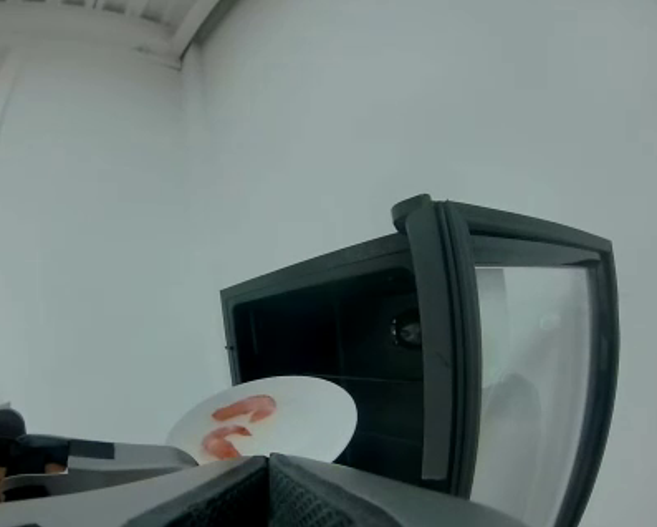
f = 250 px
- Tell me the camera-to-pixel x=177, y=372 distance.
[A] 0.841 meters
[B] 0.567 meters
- [A] 0.841 meters
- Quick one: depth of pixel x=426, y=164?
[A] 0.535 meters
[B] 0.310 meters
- [A] 0.535 meters
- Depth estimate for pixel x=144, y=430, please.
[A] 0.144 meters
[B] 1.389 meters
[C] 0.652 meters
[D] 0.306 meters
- [C] 0.652 meters
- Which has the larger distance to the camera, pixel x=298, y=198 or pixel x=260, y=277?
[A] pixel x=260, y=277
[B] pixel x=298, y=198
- [B] pixel x=298, y=198
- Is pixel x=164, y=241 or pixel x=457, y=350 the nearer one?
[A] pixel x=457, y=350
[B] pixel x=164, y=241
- [A] pixel x=457, y=350
